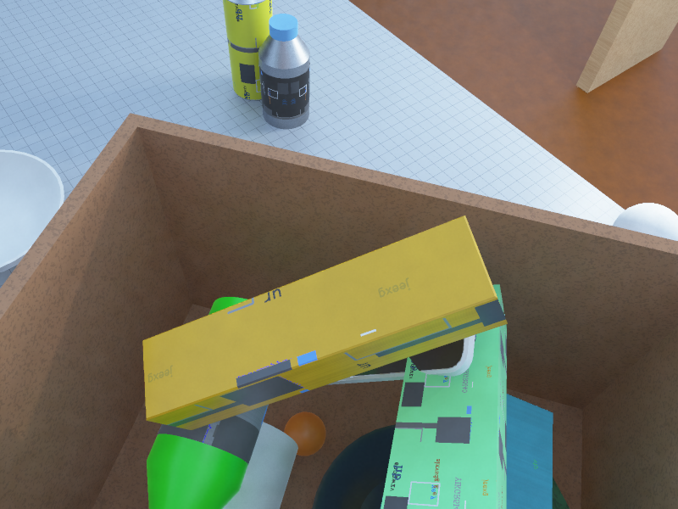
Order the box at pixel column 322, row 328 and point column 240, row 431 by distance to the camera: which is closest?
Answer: The box at pixel column 322, row 328 is nearer the lens.
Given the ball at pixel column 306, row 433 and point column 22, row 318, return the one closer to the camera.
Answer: Point column 22, row 318.
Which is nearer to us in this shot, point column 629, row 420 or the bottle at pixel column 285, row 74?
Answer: Going with point column 629, row 420.
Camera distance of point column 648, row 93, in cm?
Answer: It's 216.4 centimetres away.
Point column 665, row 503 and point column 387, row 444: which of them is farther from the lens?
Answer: Point column 387, row 444, by depth.
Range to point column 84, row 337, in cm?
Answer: 35.0 centimetres.
